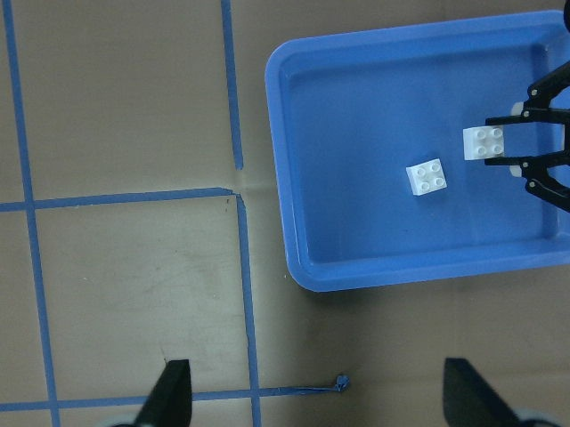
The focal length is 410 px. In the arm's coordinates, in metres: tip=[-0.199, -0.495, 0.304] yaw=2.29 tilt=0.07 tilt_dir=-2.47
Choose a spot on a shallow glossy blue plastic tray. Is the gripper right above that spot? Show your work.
Shallow glossy blue plastic tray: pixel (369, 104)
Where the gripper would land: (300, 257)
Error right in the picture ~ 0.080 m
Error up in the picture ~ 0.165 m
Picture right, in the arm's axes = (cos(yaw), sin(yaw)) = (cos(2.29), sin(2.29)) = (-0.659, 0.752)
Picture up, in the arm's axes = (-sin(yaw), cos(yaw)) = (-0.752, -0.659)
Move = error right * picture right + error up * picture up = 0.080 * (-0.659, 0.752) + 0.165 * (-0.752, -0.659) = (-0.177, -0.049) m
Goal = tip + move = (-0.199, -0.495) + (-0.177, -0.049) = (-0.376, -0.544) m
Distance to move = sqrt((-0.177)**2 + (-0.049)**2) = 0.184 m
Lined up (within 0.02 m)? 0.184 >= 0.02, so no
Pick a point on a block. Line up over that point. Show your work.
Block: pixel (426, 175)
Where the gripper would land: (300, 257)
Error right in the picture ~ 0.137 m
Error up in the picture ~ 0.083 m
Picture right, in the arm's axes = (cos(yaw), sin(yaw)) = (cos(2.29), sin(2.29)) = (-0.659, 0.752)
Picture up, in the arm's axes = (-sin(yaw), cos(yaw)) = (-0.752, -0.659)
Move = error right * picture right + error up * picture up = 0.137 * (-0.659, 0.752) + 0.083 * (-0.752, -0.659) = (-0.153, 0.048) m
Goal = tip + move = (-0.199, -0.495) + (-0.153, 0.048) = (-0.352, -0.447) m
Distance to move = sqrt((-0.153)**2 + 0.048**2) = 0.160 m
Lined up already (within 0.02 m)? 0.160 >= 0.02, so no
